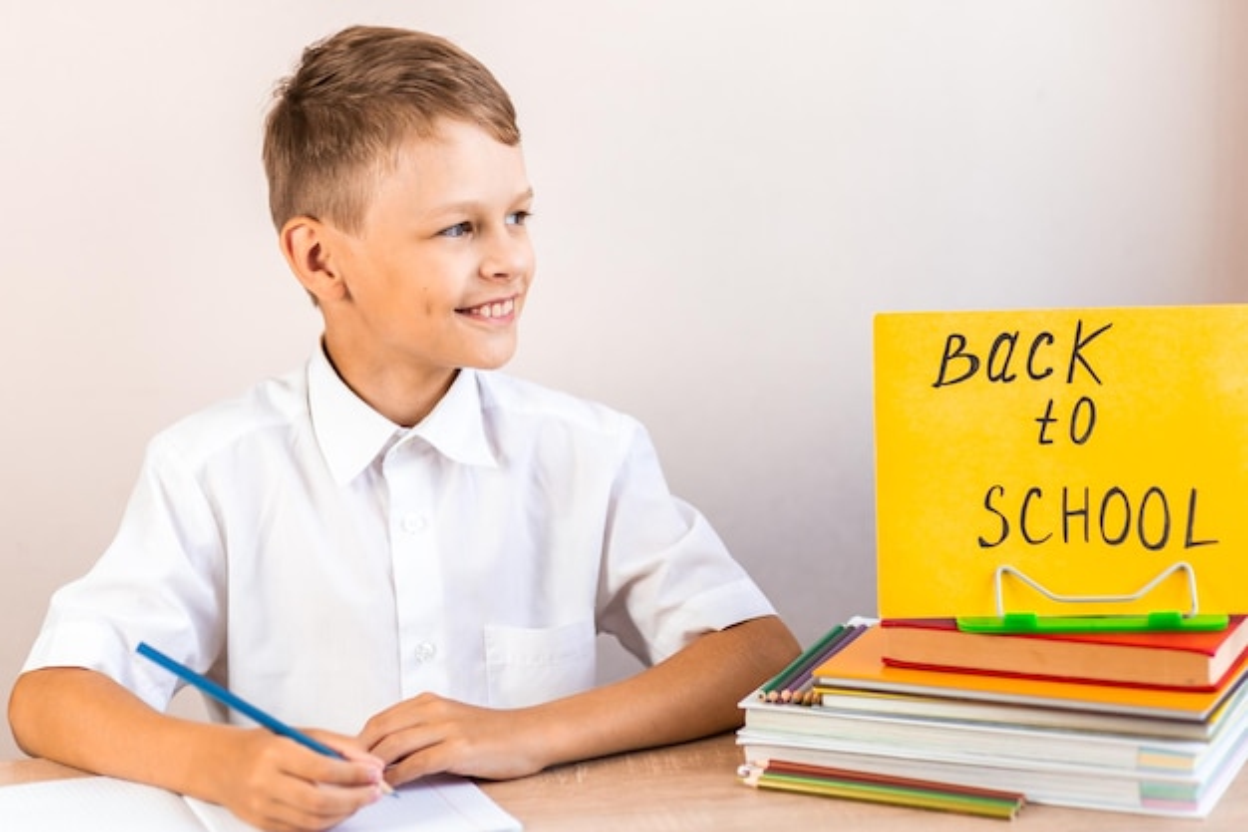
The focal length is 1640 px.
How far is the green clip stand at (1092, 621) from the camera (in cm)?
101.4
